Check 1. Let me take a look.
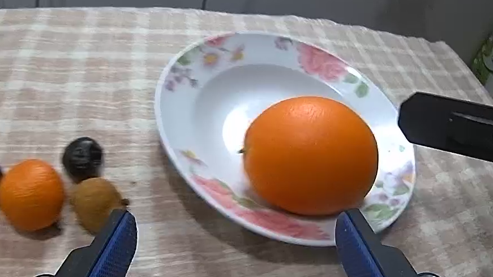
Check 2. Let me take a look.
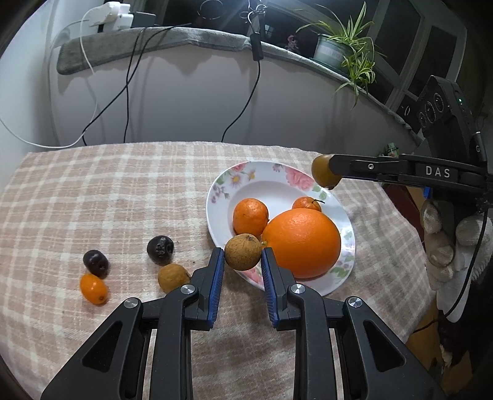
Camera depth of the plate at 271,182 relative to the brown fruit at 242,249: farther.
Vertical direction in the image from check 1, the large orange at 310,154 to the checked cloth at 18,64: up.
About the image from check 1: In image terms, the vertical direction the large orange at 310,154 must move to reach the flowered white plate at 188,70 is up.
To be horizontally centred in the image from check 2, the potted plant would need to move left.
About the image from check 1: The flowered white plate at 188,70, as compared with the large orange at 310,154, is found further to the left in the image.
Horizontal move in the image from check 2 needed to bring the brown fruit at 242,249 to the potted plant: right.
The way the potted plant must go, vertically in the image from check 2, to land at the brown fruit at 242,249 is down.
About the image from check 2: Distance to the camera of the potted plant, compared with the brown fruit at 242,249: farther.
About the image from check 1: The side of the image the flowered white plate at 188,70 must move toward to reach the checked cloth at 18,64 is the left.
